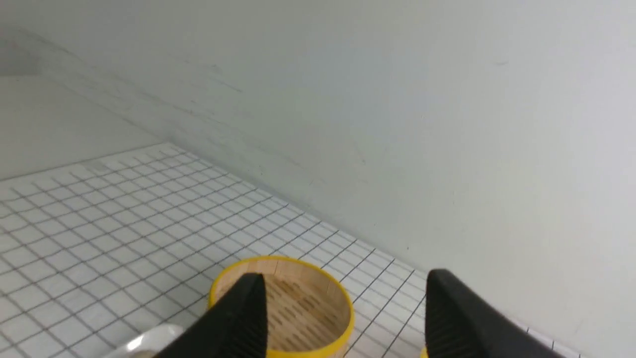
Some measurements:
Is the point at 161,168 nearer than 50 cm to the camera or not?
no
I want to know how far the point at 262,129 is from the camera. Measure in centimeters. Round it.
106
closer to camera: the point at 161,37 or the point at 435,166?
point at 435,166
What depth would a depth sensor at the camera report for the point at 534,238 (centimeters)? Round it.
80
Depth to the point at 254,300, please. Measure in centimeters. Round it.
10
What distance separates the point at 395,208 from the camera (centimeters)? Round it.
93
